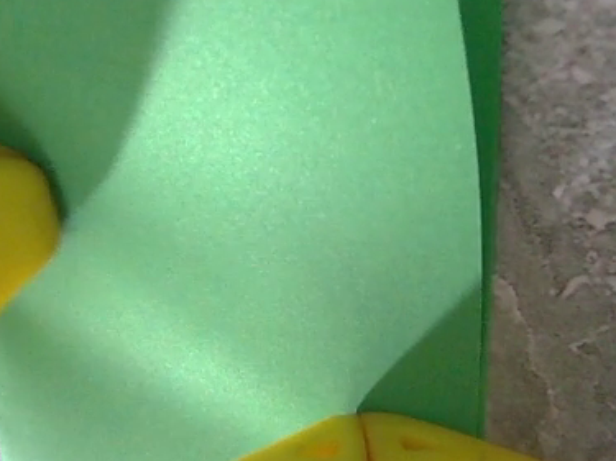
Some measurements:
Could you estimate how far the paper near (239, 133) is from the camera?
7.8 cm.
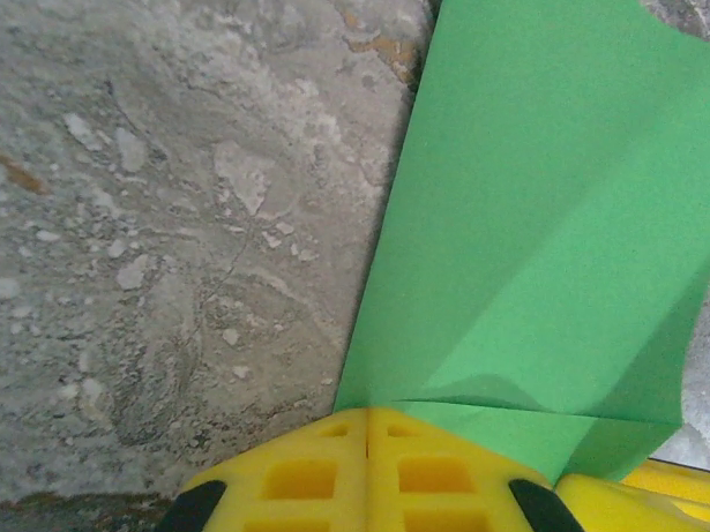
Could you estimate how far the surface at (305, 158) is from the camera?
7.3 cm.
